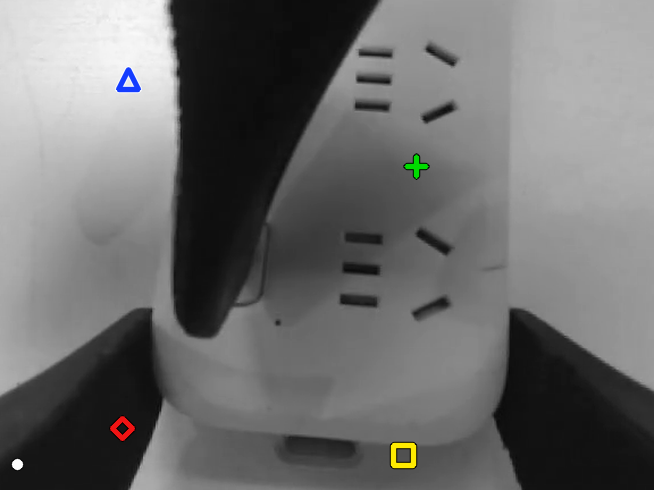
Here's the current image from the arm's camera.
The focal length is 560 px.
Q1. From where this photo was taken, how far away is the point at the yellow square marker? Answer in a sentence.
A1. The camera is separated from the point at the yellow square marker by 13.3 cm.

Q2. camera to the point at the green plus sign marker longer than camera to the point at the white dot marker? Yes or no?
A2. Yes

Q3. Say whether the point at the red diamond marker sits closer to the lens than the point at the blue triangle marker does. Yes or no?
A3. Yes

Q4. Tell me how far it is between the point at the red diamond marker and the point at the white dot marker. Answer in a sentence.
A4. The point at the red diamond marker and the point at the white dot marker are 3.5 cm apart.

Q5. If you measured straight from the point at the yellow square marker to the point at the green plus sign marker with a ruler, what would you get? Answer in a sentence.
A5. The distance from the point at the yellow square marker to the point at the green plus sign marker is 6.8 cm.

